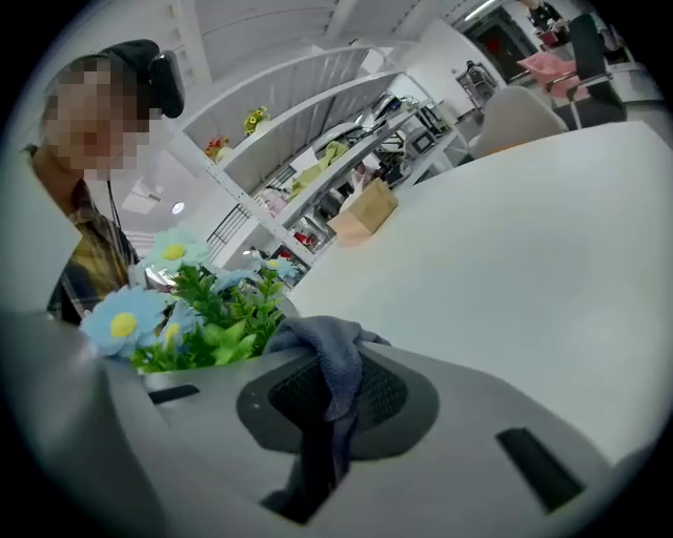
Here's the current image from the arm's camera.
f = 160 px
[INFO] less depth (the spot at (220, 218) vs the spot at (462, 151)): the spot at (462, 151)
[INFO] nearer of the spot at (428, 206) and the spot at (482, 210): the spot at (482, 210)
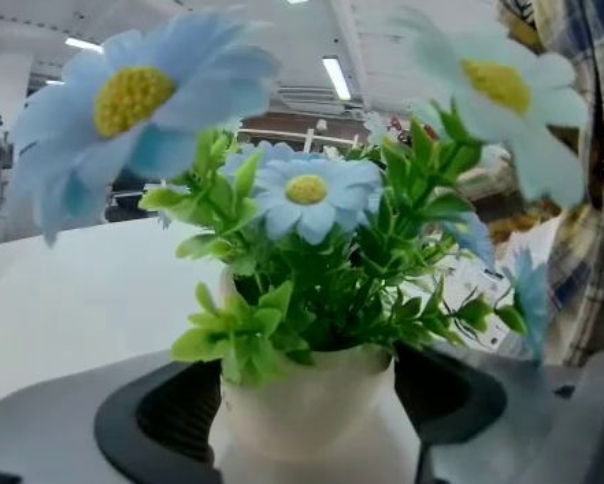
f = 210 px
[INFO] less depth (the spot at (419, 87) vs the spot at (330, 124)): the spot at (419, 87)
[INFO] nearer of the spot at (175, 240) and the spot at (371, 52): the spot at (175, 240)
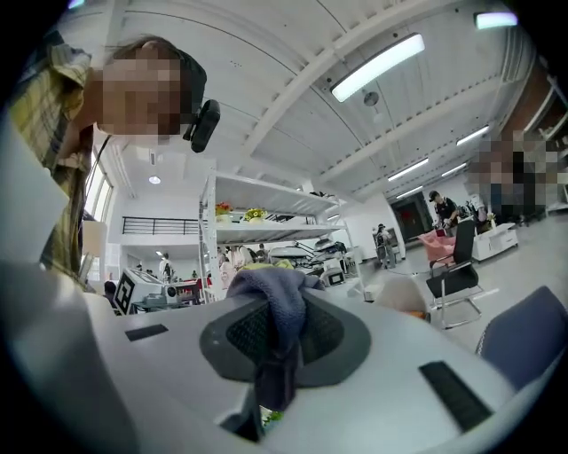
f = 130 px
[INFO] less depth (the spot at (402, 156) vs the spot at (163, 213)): the spot at (402, 156)
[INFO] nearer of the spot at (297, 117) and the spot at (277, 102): the spot at (277, 102)
